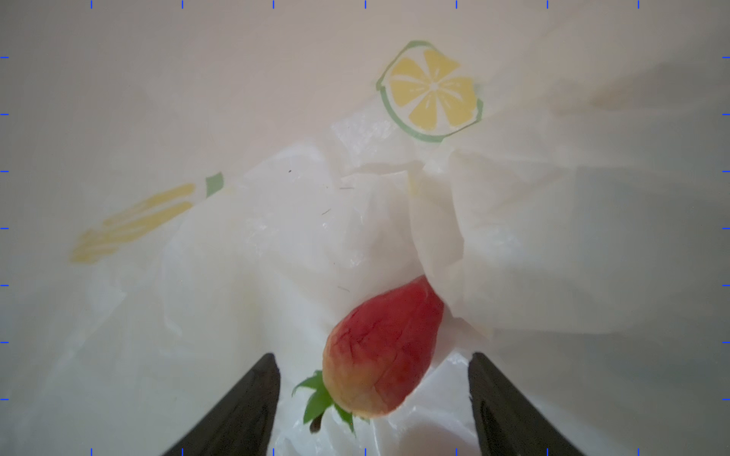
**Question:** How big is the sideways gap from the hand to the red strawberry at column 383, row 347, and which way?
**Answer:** 6 mm right

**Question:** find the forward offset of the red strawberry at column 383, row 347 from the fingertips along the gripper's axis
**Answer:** approx. 16 mm

